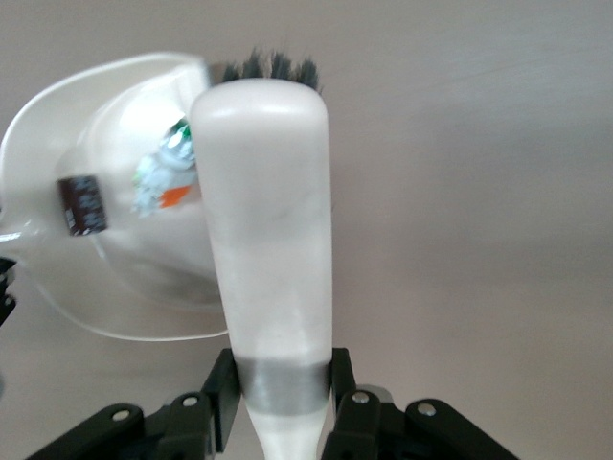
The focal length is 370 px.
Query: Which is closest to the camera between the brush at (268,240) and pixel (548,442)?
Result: brush at (268,240)
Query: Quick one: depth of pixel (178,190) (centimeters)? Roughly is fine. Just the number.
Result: 31
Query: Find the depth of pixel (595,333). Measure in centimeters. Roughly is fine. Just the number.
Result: 33
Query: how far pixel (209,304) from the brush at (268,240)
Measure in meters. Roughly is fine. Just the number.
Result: 0.23
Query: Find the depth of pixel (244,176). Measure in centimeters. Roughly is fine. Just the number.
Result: 12
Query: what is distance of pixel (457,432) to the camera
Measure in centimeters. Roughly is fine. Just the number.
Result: 10
